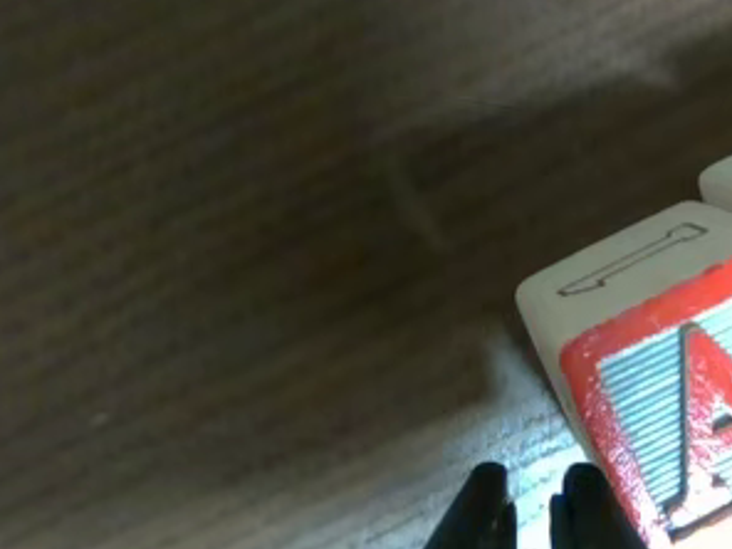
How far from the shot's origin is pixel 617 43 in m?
0.103

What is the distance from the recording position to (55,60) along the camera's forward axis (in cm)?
10.6

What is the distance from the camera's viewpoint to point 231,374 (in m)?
0.113

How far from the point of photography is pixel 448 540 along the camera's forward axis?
0.077 meters

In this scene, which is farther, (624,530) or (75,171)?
(75,171)

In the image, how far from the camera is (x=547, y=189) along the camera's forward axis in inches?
4.22

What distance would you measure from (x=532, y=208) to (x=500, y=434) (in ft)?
0.106

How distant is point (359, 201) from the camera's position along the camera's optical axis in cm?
10.8

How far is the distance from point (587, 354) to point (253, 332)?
0.159 feet

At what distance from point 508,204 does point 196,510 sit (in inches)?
2.33

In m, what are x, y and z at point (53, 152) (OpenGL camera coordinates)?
(-0.038, 0.015, -0.108)

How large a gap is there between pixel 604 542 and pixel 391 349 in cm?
4.5

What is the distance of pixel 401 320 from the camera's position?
111 mm

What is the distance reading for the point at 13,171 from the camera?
10.9 centimetres

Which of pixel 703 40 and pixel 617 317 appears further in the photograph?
pixel 703 40

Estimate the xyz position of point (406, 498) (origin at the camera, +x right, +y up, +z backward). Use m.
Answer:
(0.006, -0.031, -0.116)

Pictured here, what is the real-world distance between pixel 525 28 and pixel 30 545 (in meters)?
0.095

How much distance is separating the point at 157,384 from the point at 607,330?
2.43 inches

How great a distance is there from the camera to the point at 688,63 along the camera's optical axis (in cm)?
10.3

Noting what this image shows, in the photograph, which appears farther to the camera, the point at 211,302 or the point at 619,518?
the point at 211,302

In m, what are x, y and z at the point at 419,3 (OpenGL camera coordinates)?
(0.007, 0.035, -0.103)
